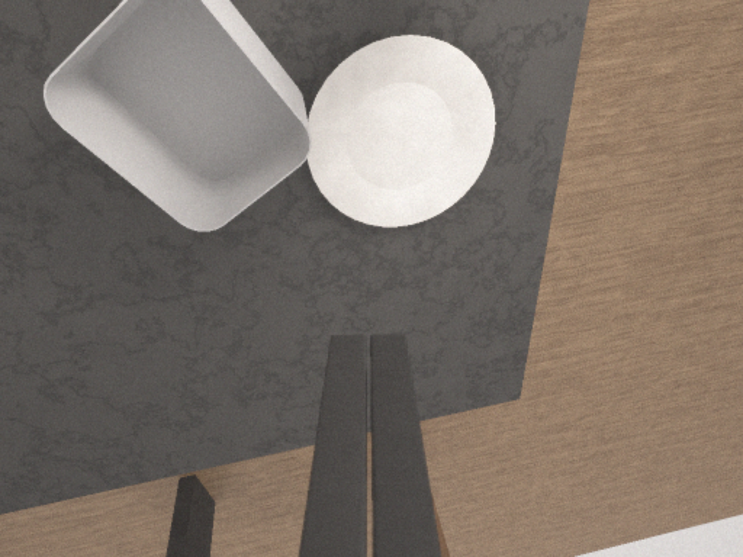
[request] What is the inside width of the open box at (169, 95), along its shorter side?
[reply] 15.8cm
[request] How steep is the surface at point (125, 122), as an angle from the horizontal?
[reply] 90°
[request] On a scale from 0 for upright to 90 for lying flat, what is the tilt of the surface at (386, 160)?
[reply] 90°
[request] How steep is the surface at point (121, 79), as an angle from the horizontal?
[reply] 0°
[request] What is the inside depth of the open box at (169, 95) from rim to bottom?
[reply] 11.7cm
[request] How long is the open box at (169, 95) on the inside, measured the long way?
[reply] 17.7cm
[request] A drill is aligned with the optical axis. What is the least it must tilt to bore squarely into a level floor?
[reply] 39°
